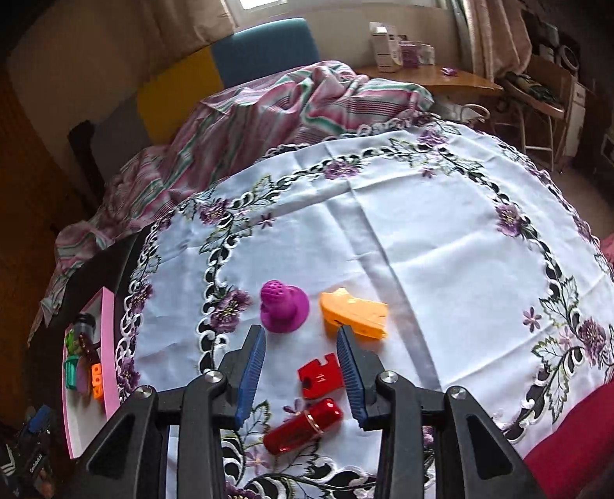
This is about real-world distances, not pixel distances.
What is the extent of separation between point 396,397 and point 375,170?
36.3 cm

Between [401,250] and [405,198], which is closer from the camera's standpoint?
[401,250]

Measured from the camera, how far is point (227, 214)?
39.5 cm

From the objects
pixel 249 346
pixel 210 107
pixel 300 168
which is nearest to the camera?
pixel 249 346

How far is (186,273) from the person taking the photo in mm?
334

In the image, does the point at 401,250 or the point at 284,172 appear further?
the point at 284,172

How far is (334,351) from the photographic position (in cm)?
21.5

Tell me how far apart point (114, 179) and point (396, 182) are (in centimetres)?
114.9

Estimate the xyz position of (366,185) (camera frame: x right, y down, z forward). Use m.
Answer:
(0.091, -0.098, 0.349)

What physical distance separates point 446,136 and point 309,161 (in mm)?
289

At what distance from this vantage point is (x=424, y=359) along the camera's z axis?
18.3cm

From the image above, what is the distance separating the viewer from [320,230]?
0.32 metres

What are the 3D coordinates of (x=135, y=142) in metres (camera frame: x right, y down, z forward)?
(-0.734, -0.482, 0.769)

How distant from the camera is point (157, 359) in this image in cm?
24.7

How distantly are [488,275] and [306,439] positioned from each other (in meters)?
0.25

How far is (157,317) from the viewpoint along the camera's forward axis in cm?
29.3

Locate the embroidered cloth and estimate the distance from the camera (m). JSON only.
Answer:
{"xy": [422, 236], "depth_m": 0.269}

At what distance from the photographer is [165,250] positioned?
1.262ft
